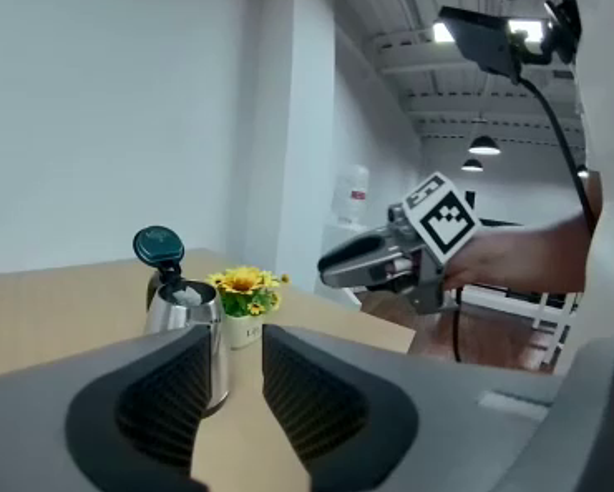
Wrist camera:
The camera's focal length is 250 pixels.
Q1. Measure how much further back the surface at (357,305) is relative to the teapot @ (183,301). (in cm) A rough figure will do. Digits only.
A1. 146

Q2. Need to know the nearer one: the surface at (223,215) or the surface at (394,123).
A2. surface at (223,215)

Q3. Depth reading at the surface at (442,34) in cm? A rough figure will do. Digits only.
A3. 146

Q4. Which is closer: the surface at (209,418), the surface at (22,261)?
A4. surface at (209,418)

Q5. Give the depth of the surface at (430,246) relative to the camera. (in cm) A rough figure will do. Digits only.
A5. 28

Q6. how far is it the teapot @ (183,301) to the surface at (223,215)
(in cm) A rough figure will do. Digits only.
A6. 101

